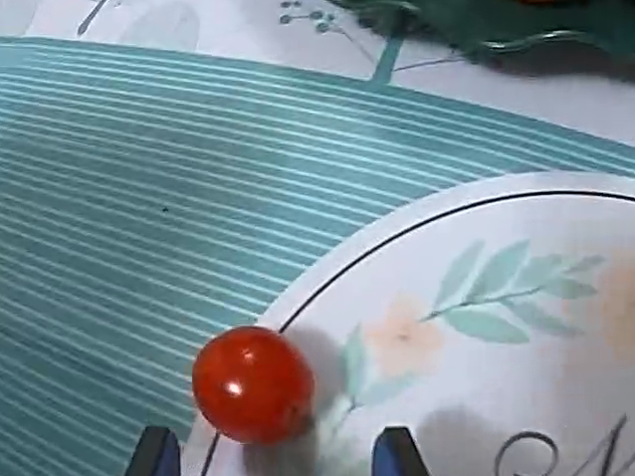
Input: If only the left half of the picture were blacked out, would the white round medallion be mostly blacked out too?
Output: No
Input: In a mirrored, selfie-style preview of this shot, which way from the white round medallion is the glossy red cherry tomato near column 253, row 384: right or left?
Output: Right
